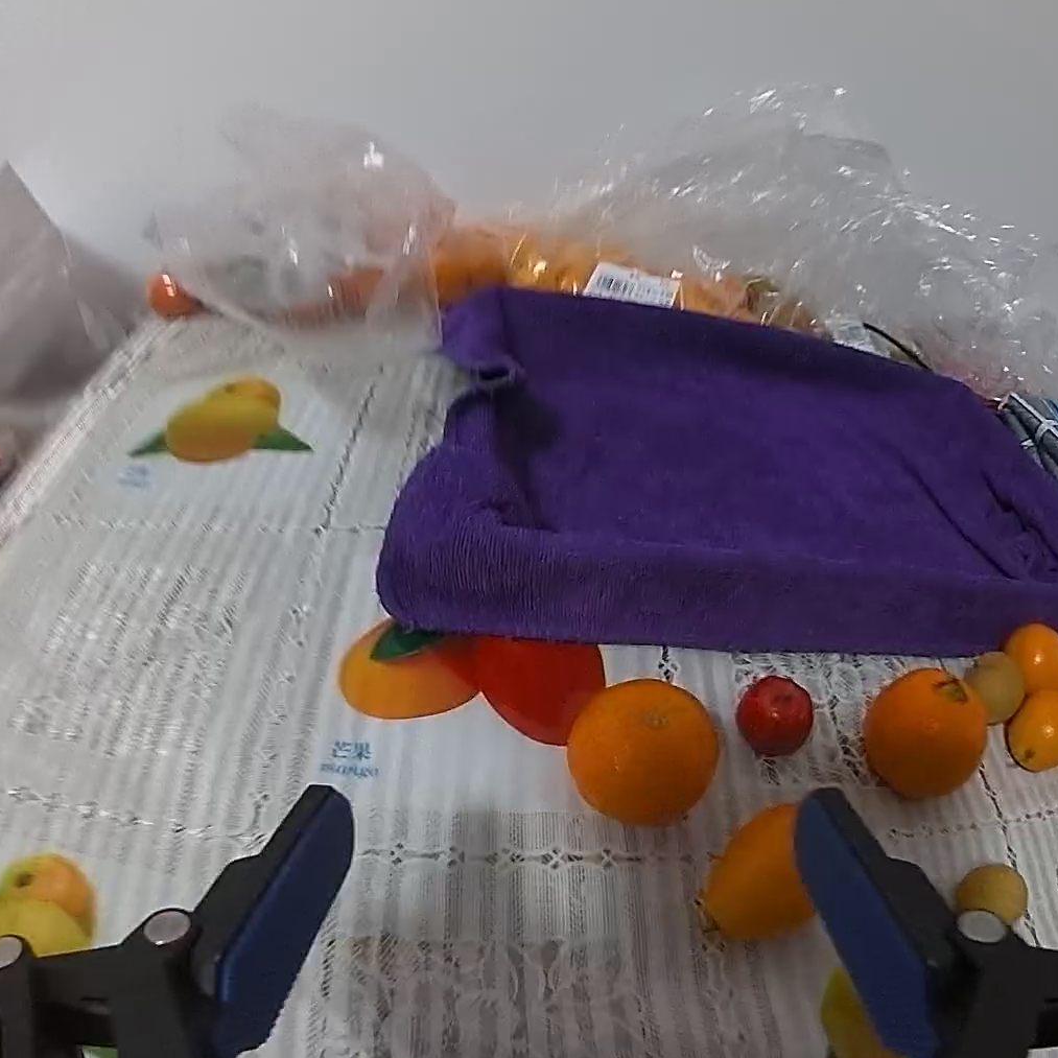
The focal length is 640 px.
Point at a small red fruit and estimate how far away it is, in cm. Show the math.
Pixel: (774, 715)
Edge pixels: (748, 744), (804, 688)
Apparent size = sqrt((804 - 748)^2 + (744 - 688)^2) = 79 px
True size ≈ 2.5 cm
Depth = focal length * true size / apparent size = 640 * 2.5 / 79 = 20.3 cm
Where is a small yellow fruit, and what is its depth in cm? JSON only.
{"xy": [990, 891], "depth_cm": 15.3}
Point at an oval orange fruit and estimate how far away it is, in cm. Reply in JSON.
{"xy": [758, 886], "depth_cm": 14.2}
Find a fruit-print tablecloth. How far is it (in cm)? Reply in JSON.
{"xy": [168, 651], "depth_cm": 18.0}
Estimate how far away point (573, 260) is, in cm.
37.9
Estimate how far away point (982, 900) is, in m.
0.154
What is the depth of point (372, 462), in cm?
25.5
